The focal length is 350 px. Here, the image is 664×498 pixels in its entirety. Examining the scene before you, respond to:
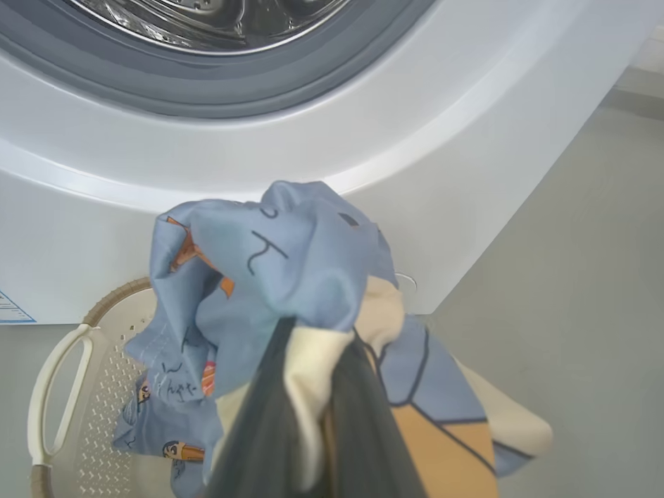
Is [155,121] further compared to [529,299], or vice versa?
[529,299]

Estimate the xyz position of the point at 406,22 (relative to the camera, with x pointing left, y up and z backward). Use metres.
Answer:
(-0.041, 0.124, -0.184)

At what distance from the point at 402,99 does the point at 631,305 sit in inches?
21.84

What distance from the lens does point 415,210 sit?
0.937 ft

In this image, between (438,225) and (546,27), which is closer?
(546,27)

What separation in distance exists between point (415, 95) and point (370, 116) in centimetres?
3.1

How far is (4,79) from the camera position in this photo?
0.574 feet

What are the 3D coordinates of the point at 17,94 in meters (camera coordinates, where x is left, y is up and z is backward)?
(0.179, 0.088, -0.183)

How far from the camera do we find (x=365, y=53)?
0.194 metres

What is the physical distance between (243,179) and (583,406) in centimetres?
47.2

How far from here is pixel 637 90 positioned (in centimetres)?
96.5

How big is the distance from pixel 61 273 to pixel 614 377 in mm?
640

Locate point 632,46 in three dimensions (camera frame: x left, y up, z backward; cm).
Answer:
(-17.8, 12.0, -19.5)

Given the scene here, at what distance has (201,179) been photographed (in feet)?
0.815

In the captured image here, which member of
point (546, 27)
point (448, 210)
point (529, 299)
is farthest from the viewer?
point (529, 299)

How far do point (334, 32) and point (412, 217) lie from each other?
0.153 meters

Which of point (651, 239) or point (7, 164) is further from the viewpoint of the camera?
point (651, 239)

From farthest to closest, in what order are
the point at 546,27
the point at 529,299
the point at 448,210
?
the point at 529,299 → the point at 448,210 → the point at 546,27

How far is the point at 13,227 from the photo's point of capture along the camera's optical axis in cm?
23.8

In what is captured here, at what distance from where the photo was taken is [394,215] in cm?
28.6

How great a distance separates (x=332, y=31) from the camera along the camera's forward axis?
0.196 metres

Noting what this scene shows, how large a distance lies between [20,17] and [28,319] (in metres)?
0.306

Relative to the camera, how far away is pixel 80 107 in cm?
19.5
